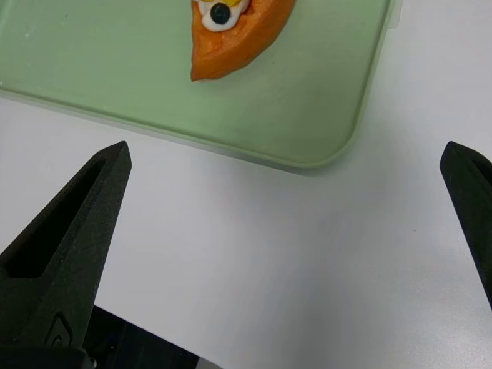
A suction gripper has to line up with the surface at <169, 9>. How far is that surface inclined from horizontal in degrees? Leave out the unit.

1

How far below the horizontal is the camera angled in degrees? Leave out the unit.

68

